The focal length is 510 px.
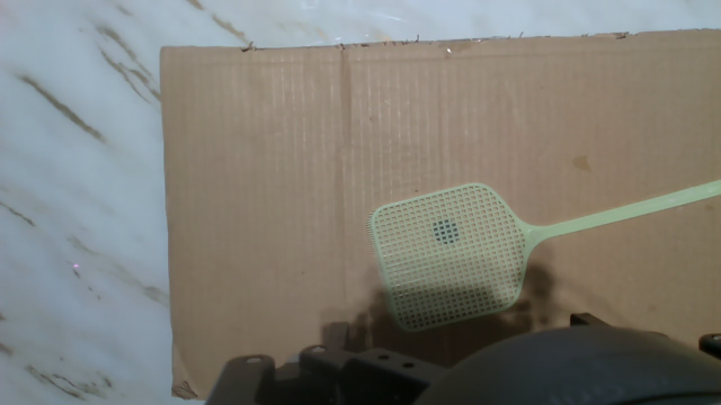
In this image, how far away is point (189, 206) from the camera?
0.421m

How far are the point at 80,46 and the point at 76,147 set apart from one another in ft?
0.275

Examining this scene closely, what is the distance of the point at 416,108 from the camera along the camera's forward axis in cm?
42.1

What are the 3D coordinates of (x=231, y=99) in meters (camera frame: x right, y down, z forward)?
(-0.112, -0.086, 0.419)

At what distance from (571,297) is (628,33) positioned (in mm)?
222

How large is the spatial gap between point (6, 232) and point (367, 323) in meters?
0.311

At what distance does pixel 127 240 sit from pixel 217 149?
10.7 centimetres

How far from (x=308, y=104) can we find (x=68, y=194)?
213mm

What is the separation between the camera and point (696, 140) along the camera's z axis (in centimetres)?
41.7

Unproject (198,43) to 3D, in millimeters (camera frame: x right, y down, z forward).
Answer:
(-139, -133, 422)

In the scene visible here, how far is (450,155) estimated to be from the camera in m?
0.421

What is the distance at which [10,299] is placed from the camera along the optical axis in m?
0.427

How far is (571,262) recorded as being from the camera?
42.1 cm

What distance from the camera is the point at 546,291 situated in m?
0.421

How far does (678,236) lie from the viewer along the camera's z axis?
42.0cm

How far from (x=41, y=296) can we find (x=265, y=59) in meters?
0.272

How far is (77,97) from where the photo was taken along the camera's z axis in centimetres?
42.3

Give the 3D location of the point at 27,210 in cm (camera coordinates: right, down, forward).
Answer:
(-28.3, 0.5, 42.5)
